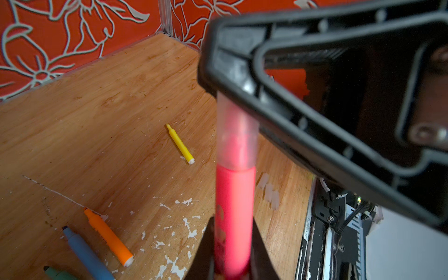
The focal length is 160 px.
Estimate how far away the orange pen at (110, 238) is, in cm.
27.1
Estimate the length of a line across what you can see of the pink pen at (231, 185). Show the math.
Real span ~ 1.4 cm
Edges: (216, 185), (254, 186)
Span in pixels = sqrt((254 - 216)**2 + (186 - 185)**2) = 38 px
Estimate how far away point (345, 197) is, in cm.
38.7
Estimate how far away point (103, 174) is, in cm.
31.7
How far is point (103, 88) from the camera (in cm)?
43.5
